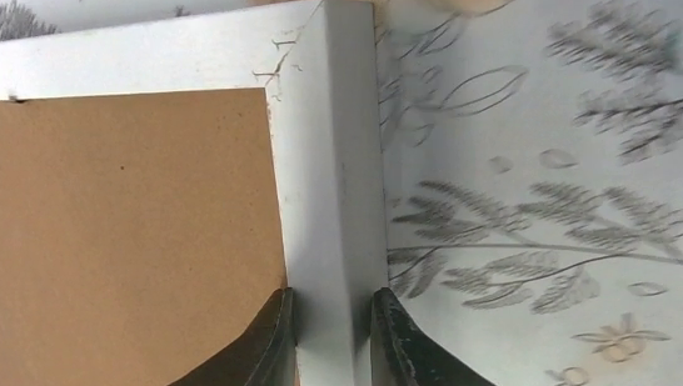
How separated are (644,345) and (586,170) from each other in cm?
4.5

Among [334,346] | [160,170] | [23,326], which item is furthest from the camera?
[23,326]

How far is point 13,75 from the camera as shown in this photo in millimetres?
172

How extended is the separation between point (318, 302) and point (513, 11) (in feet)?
0.263

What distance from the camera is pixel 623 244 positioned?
0.125 meters

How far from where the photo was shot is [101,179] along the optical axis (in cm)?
17.8

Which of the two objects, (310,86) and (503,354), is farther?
(503,354)

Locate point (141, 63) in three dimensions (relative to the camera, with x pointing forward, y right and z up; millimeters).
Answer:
(144, -52, 34)

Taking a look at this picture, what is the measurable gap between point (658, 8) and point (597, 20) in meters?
0.011

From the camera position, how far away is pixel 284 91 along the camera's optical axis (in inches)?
5.00

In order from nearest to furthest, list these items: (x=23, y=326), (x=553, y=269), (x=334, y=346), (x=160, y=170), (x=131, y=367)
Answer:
1. (x=334, y=346)
2. (x=553, y=269)
3. (x=160, y=170)
4. (x=131, y=367)
5. (x=23, y=326)

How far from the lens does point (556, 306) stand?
0.136 metres

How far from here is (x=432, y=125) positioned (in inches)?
5.48

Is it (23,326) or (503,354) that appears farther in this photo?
(23,326)

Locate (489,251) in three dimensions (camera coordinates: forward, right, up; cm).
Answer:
(14.0, 3.9, -1.5)

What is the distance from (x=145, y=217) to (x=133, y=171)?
1.5cm

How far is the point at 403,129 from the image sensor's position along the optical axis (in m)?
0.143

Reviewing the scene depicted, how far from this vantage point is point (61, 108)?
0.580 ft

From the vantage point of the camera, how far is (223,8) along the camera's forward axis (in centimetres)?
15.9

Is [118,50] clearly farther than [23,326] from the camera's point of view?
No

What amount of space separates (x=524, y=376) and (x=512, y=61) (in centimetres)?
8.3

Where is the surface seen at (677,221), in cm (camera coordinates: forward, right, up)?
(11.9, 7.4, -0.6)

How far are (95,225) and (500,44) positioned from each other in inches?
5.63
